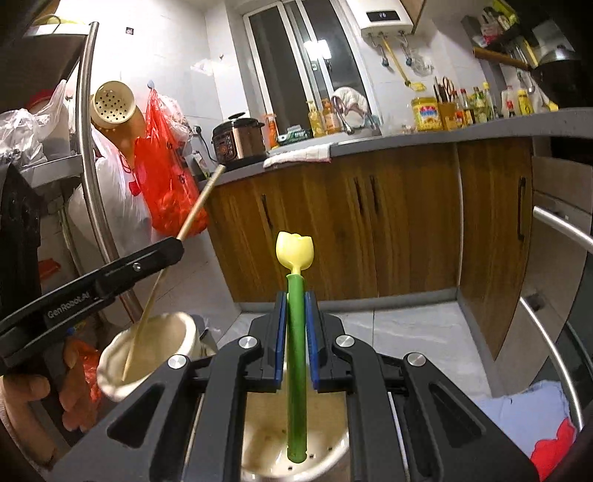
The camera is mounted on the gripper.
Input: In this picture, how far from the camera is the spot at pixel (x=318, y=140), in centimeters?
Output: The spot at pixel (x=318, y=140) sits about 133.7 cm away.
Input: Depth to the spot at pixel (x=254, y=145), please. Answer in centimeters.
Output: 108.3 cm, roughly.
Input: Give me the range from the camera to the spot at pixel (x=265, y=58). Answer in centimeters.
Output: The depth is 131.6 cm.
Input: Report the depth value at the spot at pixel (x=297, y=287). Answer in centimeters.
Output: That's 12.2 cm.
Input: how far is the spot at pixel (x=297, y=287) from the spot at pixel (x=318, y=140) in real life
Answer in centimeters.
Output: About 139.9 cm.
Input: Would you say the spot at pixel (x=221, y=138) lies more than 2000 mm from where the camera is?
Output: No.
